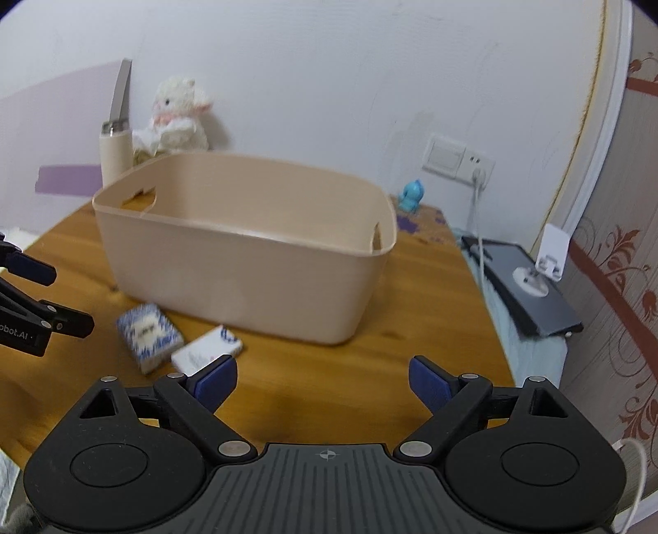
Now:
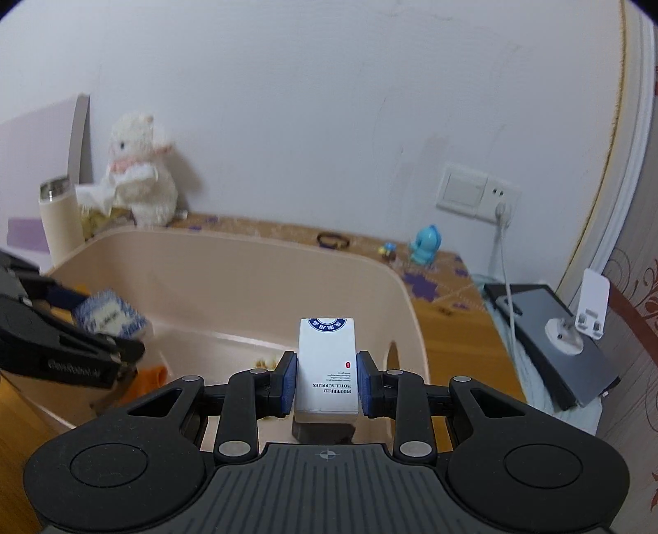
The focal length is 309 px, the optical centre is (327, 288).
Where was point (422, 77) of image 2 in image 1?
[415, 64]
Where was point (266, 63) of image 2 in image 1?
[290, 46]
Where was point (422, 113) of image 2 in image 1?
[413, 92]
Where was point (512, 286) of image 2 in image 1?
[485, 240]
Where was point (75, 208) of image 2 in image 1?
[130, 143]
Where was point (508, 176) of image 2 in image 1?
[484, 147]
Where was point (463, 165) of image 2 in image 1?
[445, 135]
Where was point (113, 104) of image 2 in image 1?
[154, 69]
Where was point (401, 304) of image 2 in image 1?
[383, 200]
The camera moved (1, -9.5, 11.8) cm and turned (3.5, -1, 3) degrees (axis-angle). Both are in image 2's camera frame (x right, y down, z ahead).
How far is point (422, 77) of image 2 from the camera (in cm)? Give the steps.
In image 1: (415, 64)
Lens distortion: too large to triangulate
Depth by eye ≈ 41.3 cm
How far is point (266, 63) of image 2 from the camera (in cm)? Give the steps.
In image 1: (290, 46)
Lens distortion: too large to triangulate
Depth by eye ≈ 41.8 cm
